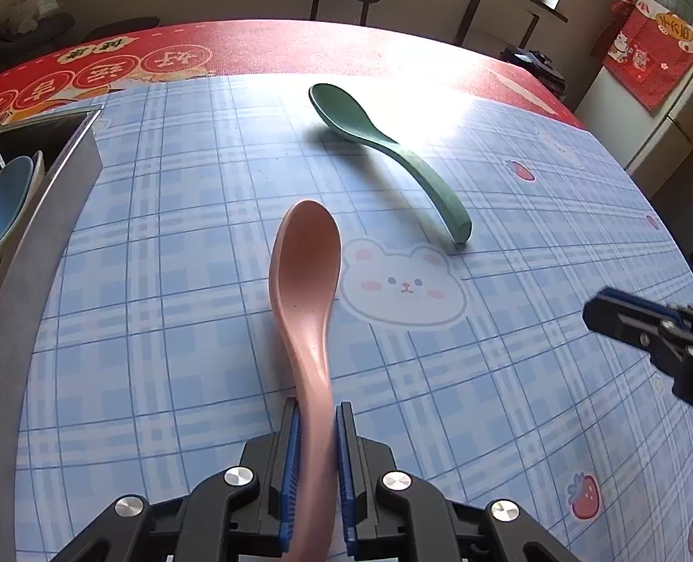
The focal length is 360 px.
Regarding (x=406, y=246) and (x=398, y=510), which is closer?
(x=398, y=510)

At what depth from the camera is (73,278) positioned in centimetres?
13.1

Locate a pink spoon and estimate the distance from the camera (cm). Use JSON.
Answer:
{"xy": [305, 260], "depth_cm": 14.0}

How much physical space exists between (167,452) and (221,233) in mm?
102

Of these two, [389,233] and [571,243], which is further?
[571,243]

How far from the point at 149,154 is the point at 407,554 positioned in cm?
22.9

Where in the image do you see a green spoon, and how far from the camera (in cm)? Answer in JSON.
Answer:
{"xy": [377, 138], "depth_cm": 21.6}

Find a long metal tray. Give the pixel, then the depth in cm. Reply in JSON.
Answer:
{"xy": [29, 283], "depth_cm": 10.4}

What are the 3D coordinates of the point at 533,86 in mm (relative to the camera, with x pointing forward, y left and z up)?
(491, -329, 345)

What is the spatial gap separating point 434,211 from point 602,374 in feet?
0.486

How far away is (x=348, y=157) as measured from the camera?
21.9 cm

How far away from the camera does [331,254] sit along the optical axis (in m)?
0.148

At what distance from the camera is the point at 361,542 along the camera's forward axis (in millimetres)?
59

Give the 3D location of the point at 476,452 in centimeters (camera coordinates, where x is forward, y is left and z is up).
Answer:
(13.2, -5.7, -7.1)

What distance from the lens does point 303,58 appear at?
12.17 inches

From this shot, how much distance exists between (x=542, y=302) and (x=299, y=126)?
0.192 m

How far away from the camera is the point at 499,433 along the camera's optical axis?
0.139 m

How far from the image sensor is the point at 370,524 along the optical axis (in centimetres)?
6.3

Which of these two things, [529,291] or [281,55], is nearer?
[529,291]

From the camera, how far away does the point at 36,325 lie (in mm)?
111
